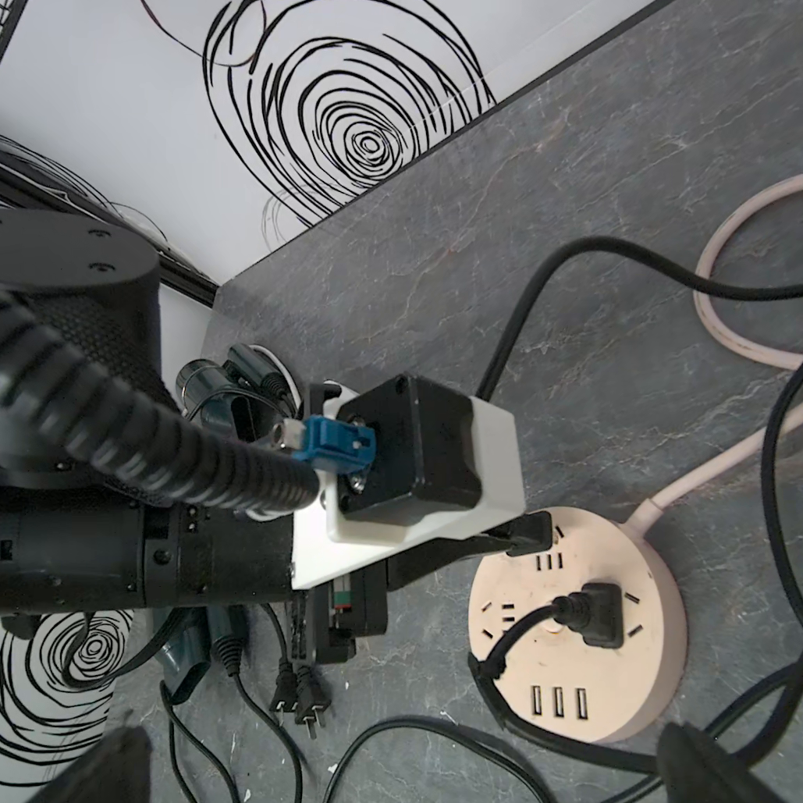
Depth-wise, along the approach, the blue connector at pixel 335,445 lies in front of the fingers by 2 in.
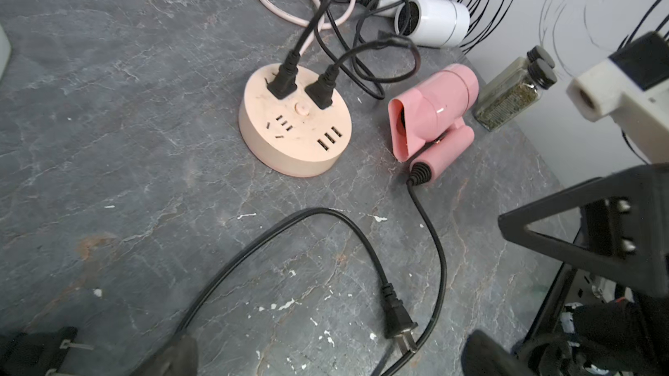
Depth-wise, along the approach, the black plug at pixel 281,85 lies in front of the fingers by 8 in.
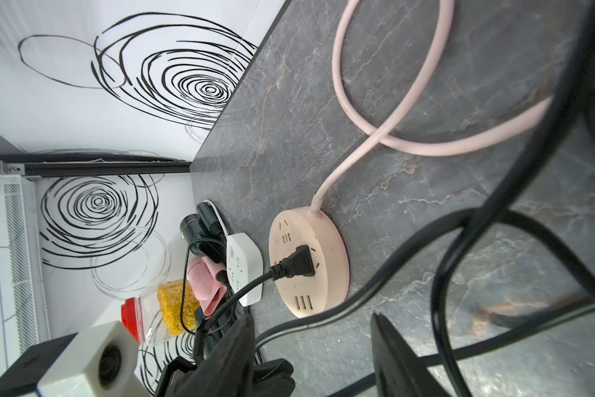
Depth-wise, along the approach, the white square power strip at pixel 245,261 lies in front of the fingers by 8 in.
